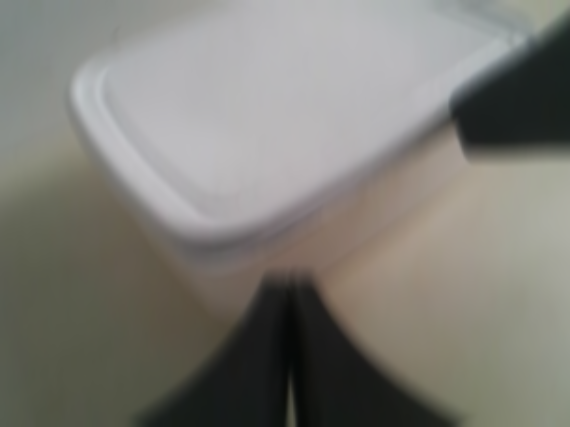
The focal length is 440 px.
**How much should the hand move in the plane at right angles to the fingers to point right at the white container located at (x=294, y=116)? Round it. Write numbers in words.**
Right zero centimetres, then up four centimetres

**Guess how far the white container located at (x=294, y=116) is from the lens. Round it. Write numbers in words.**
Sixteen centimetres

